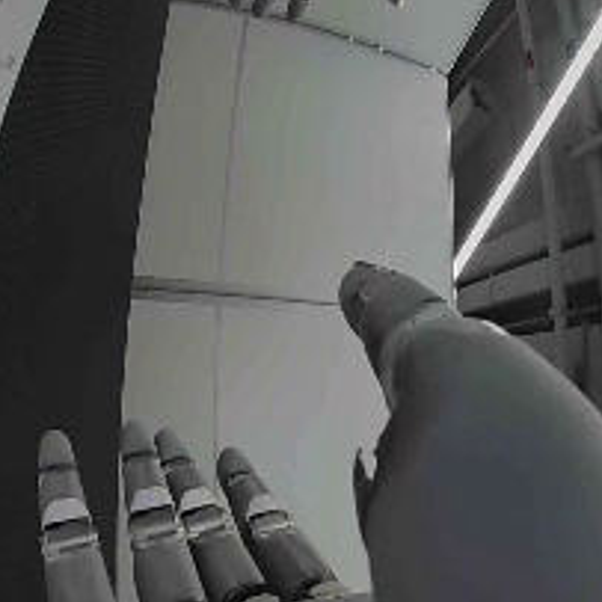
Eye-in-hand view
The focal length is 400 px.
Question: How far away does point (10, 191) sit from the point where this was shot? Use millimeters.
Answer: Maybe 304 millimeters.

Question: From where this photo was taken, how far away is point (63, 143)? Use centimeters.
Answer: I'd say 41.6 centimeters.

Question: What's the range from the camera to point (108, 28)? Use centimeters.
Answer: It's roughly 49.7 centimeters from the lens.

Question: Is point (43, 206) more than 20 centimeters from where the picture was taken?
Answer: yes

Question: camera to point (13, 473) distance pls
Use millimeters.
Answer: Roughly 315 millimeters.

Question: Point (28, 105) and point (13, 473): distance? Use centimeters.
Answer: approx 26.8 centimeters

